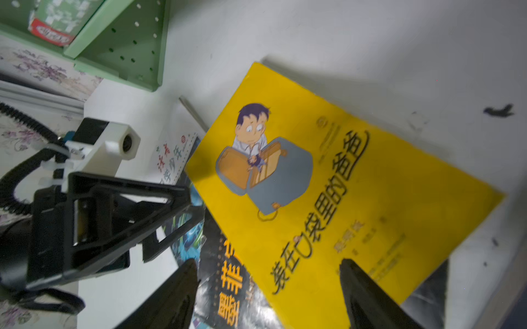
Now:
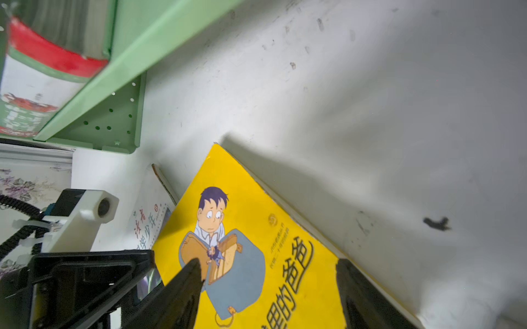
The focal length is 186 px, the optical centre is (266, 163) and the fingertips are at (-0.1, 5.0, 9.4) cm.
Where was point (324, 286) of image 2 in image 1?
[379, 169]
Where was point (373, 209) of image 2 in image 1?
[428, 107]
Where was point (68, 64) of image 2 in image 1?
out of view
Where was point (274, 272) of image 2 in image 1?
[322, 167]
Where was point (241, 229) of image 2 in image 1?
[286, 136]
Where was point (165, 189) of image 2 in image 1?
[194, 119]
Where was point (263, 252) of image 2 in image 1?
[310, 152]
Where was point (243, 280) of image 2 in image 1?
[288, 178]
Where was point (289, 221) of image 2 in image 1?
[343, 117]
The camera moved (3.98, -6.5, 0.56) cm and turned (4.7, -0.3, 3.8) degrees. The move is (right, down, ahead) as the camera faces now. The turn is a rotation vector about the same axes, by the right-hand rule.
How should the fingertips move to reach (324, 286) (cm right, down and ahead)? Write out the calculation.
Match in image 1: (379, 169)
Lens distortion: small
With the camera's turn undone = (379, 169) rotated by (-4.7, 0.3, -3.8) degrees = (381, 177)
Disparity in y = 177 − 286 = -109 px
Pixels from centre = 177 − 163 = 14 px
Depth = (focal length × move down − pixels from centre × move ahead) ÷ disparity = (186 × (-6.5) − 14 × 0.56) ÷ (-109) = (-1209 − 7.84) ÷ (-109) = -1216.84 ÷ (-109) = 11.2 cm
Right of the camera ≈ 3.4 cm
Down from the camera ≈ 7.0 cm
Offset = (right, down, depth) − fingertips = (3.4, 7.0, 11.2) − (-0.1, 5.0, 9.4) = (3.5, 2.0, 1.8) cm
Between the fingers? no
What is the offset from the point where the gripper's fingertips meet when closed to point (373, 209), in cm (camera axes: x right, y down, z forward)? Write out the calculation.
Match in image 1: (428, 107)
Lens distortion: small
With the camera's turn undone = (428, 107) rotated by (-4.7, 0.3, -3.8) degrees = (422, 113)
Disparity in y = 113 − 209 = -96 px
Pixels from centre = 113 − 163 = -50 px
Depth = (focal length × move down − pixels from centre × move ahead) ÷ disparity = (186 × (-6.5) − (-50) × 0.56) ÷ (-96) = (-1209 − (-28)) ÷ (-96) = -1181 ÷ (-96) = 12.3 cm
Right of the camera = (x − centre x) × depth ÷ focal length = (373 − 266) × 12.3 ÷ 186 = 7.1 cm
Down from the camera = (y − centre y) × depth ÷ focal length = (209 − 163) × 12.3 ÷ 186 = 3.0 cm
Offset = (right, down, depth) − fingertips = (7.1, 3.0, 12.3) − (-0.1, 5.0, 9.4) = (7.2, -2.0, 2.9) cm
Between the fingers? no
